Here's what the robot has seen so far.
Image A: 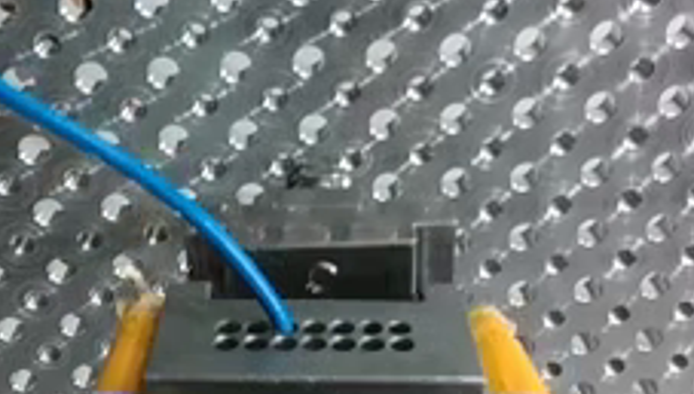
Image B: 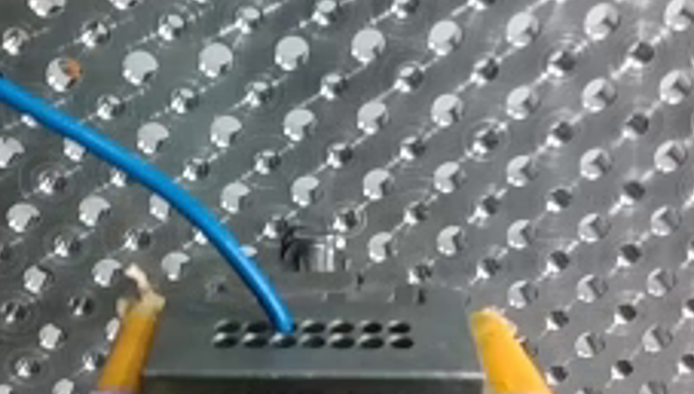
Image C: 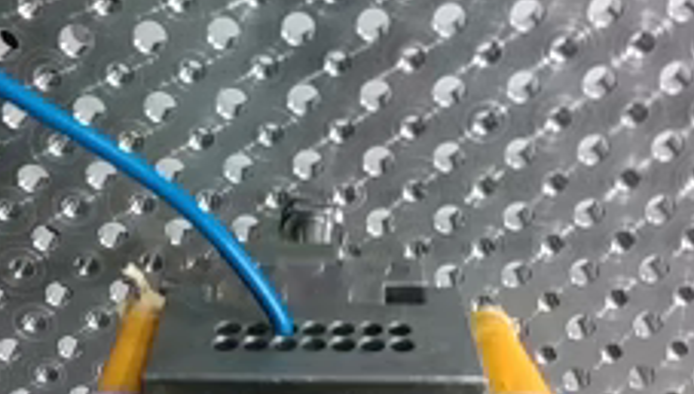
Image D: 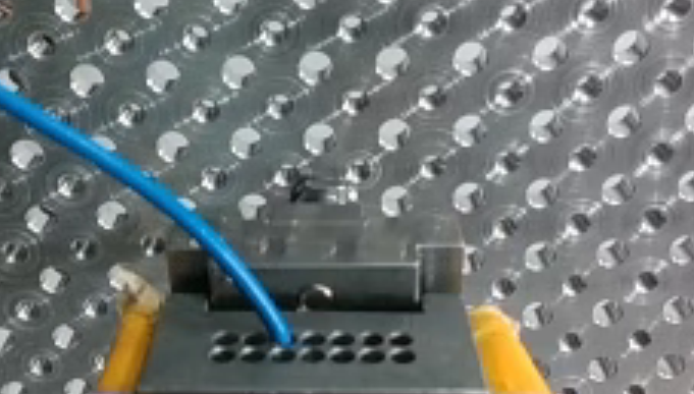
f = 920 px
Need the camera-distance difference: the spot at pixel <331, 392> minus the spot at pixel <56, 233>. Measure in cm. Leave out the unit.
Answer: -13.9
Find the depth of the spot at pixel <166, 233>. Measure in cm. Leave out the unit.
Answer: 25.7
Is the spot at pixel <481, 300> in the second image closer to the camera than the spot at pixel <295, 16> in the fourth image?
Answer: no
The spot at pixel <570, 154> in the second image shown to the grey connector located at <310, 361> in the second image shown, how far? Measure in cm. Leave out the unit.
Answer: 15.9
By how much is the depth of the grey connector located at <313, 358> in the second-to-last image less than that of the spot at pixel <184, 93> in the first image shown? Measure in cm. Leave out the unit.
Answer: 13.9
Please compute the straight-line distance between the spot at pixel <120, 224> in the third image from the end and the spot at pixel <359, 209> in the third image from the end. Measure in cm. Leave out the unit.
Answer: 6.7
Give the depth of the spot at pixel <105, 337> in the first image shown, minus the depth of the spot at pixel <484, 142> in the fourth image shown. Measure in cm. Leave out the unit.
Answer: 4.0
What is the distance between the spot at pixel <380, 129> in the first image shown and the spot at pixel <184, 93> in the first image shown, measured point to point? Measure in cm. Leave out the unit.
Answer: 5.6
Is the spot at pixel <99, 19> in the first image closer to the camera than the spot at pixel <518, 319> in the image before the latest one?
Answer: yes
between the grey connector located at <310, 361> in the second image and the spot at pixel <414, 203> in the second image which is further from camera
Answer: spot at pixel <414, 203> in the second image
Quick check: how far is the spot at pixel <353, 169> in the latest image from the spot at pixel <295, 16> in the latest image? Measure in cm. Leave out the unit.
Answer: 4.5
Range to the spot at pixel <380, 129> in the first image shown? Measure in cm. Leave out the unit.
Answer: 26.0
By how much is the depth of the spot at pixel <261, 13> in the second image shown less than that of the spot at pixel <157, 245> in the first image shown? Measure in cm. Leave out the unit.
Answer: 3.8
